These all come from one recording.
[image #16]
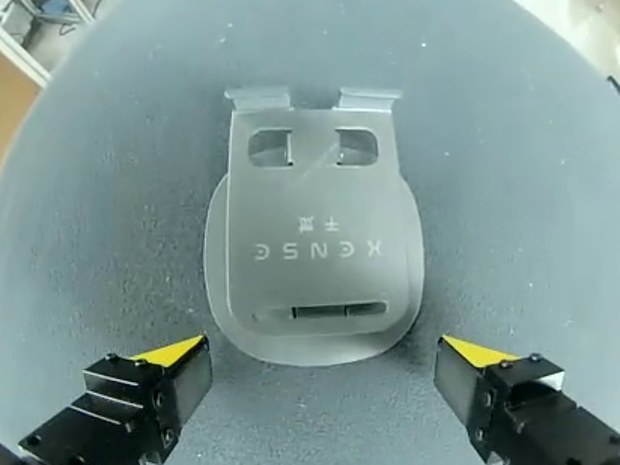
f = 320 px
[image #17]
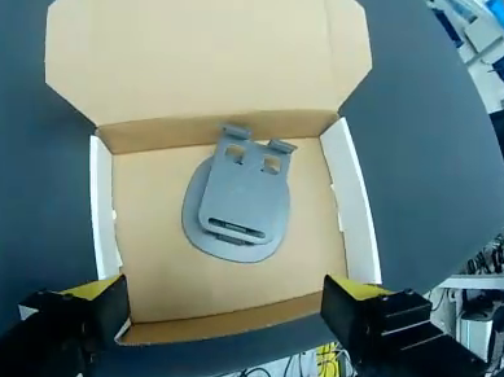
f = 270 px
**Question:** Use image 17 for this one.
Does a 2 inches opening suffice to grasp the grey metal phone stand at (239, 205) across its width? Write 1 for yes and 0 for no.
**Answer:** 0

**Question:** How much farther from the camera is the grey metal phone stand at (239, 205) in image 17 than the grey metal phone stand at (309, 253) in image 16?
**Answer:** 4.2 inches

